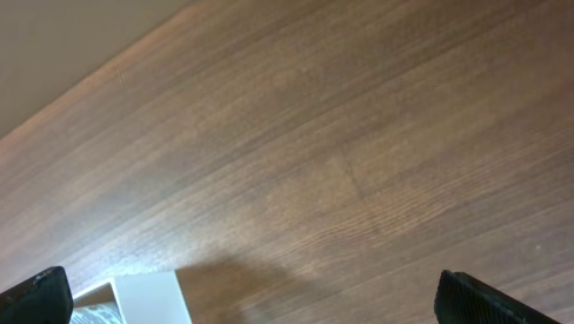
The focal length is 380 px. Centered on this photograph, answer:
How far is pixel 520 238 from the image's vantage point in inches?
13.63

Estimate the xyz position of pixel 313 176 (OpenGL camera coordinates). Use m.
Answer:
(0.027, -0.015, -0.410)

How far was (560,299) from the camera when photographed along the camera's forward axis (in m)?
0.33

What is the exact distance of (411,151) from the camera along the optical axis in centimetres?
38.7

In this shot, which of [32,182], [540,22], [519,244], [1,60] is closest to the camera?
[519,244]

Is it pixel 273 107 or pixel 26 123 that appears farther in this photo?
pixel 26 123

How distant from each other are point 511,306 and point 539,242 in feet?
1.05

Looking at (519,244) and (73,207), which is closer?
(519,244)

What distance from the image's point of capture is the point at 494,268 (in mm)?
348

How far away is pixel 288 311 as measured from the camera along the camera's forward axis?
1.277ft

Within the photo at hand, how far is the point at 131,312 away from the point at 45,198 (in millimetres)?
274

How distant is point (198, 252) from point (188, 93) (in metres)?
0.20

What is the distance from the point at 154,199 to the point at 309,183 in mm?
194

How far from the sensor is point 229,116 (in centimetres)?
45.3

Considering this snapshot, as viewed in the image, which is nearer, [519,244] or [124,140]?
[519,244]

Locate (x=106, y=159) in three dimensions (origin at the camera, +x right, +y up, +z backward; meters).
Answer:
(-0.241, 0.003, -0.494)

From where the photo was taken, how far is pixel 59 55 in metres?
0.48

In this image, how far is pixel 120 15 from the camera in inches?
18.59

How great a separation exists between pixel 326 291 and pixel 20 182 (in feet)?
1.52

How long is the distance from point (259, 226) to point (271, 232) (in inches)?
0.58

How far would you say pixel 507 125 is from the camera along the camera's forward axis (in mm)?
367

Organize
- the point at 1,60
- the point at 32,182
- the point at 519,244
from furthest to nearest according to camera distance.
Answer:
1. the point at 32,182
2. the point at 1,60
3. the point at 519,244

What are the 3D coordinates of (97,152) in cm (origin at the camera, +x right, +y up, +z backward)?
(-25.8, 1.3, -50.1)
